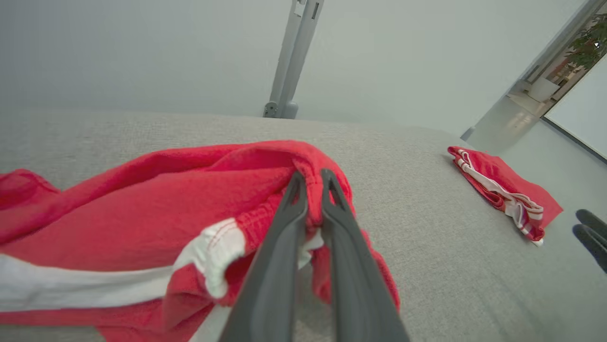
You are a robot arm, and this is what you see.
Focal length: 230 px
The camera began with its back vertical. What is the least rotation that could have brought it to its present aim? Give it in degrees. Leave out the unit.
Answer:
40
